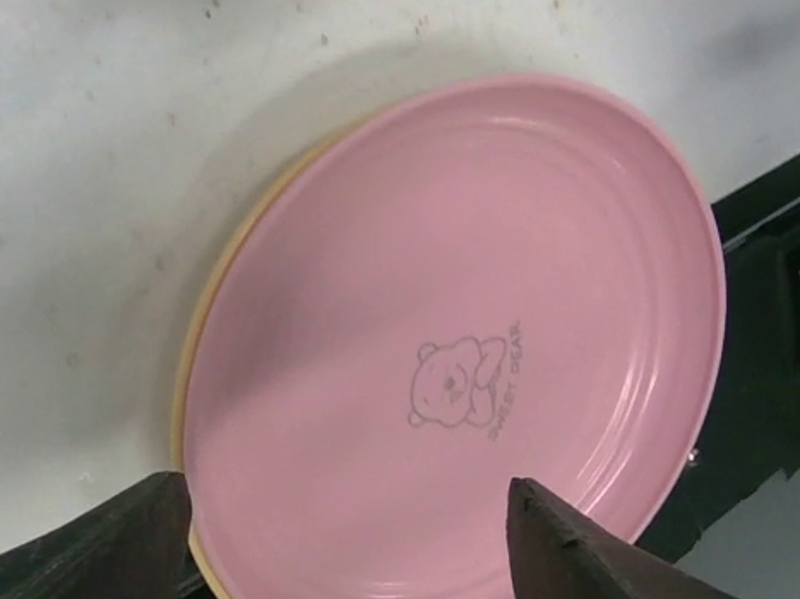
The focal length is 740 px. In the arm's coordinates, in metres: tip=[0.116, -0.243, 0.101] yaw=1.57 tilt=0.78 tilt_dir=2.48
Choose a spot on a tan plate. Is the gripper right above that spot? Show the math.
Tan plate: at (196, 397)
Spot straight below the gripper: (225, 401)
Offset right in the picture ~ -0.010 m
Offset up in the picture ~ 0.004 m
Picture right, in the arm's axes = (cos(yaw), sin(yaw)) = (cos(1.57), sin(1.57)) = (0.001, 1.000)
Picture up, in the arm's axes = (-sin(yaw), cos(yaw)) = (-1.000, 0.001)
Move = offset right * picture right + offset up * picture up = -0.010 * (0.001, 1.000) + 0.004 * (-1.000, 0.001) = (-0.004, -0.010) m
Goal = tip + move = (0.116, -0.243) + (-0.004, -0.010) = (0.112, -0.253) m
Distance to move = sqrt((-0.004)**2 + (-0.010)**2) = 0.011 m
Lined up (within 0.02 m)? 0.011 < 0.02, so yes
